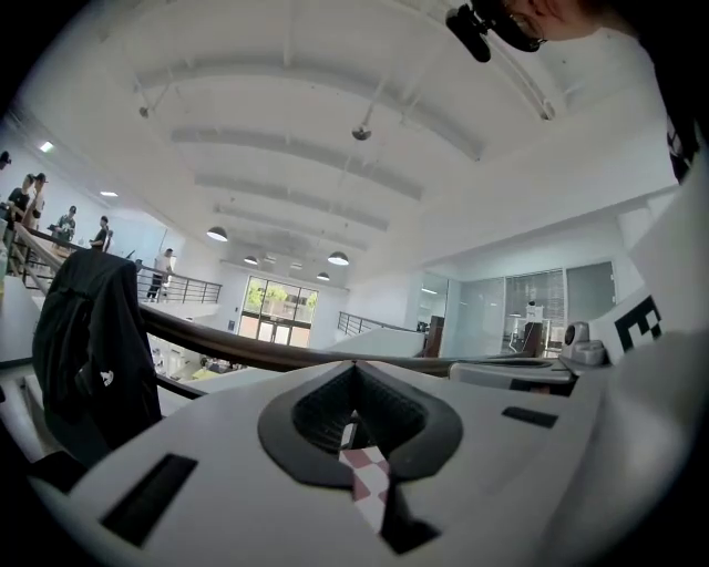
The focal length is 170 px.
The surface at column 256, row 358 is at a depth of 41 centimeters.
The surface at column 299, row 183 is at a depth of 341 centimeters.
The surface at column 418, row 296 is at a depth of 354 centimeters.
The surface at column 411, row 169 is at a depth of 261 centimeters.
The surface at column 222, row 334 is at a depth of 40 centimeters.
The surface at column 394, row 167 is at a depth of 267 centimeters.
